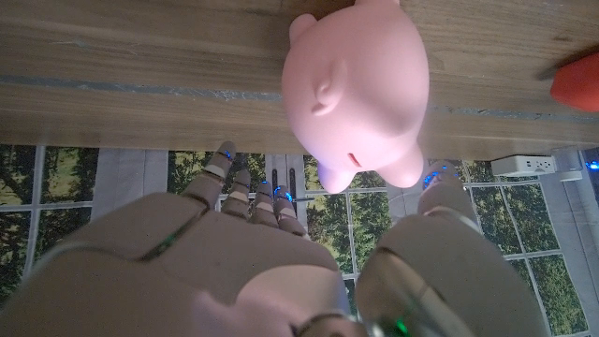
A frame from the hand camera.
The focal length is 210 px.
How far into the scene is the pink plastic piggy bank, counting from the camera? Report lengths in cm. Answer in a sentence. That's 12.8 cm.
closest to cam between point (491, 102) and point (323, 153)? Tell me briefly. Going with point (323, 153).
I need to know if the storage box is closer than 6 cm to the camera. I can't see the storage box here.
Find which of point (387, 76) and point (99, 43) lies farther from the camera. Answer in a sentence. Point (99, 43) is further.
